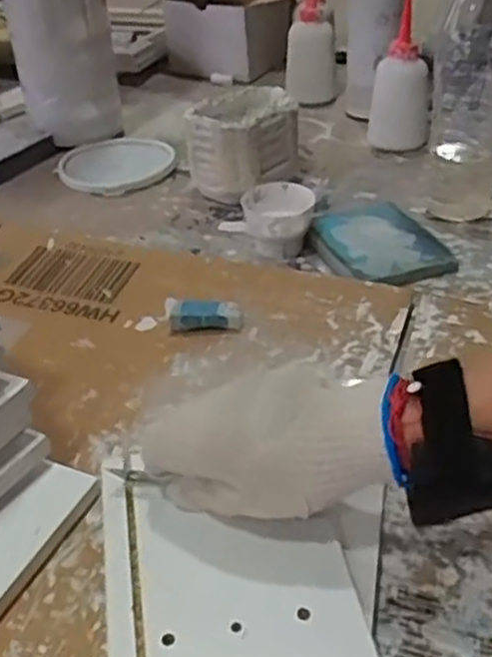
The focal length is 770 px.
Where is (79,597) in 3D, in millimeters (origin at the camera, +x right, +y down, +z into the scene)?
(-87, 141, 404)

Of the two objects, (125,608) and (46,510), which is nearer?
(125,608)

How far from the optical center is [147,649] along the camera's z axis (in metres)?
0.355

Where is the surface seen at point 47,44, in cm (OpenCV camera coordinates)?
(-21.7, -31.0, 84.9)

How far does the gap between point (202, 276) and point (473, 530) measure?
0.312 m

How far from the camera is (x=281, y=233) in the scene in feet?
2.156

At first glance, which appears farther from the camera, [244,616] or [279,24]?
[279,24]

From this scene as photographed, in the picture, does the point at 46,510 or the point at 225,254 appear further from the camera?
the point at 225,254

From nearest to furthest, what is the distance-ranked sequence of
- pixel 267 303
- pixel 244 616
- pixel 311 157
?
pixel 244 616, pixel 267 303, pixel 311 157

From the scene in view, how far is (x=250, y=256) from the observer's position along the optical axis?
0.694 metres

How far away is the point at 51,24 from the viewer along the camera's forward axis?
0.836 metres

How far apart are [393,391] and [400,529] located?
0.378 ft

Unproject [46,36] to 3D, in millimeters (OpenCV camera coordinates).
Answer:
(-217, -317, 843)

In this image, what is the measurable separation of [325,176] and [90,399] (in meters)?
0.402

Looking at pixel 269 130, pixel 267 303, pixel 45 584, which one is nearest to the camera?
pixel 45 584

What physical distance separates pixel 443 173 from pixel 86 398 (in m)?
0.378

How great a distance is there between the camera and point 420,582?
40.4 cm

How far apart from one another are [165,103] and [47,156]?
221 mm

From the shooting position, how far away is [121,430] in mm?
505

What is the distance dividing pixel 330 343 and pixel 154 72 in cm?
68.5

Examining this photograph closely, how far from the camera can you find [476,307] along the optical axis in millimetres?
595

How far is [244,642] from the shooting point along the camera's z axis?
35.5 cm

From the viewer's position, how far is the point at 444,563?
0.412 meters
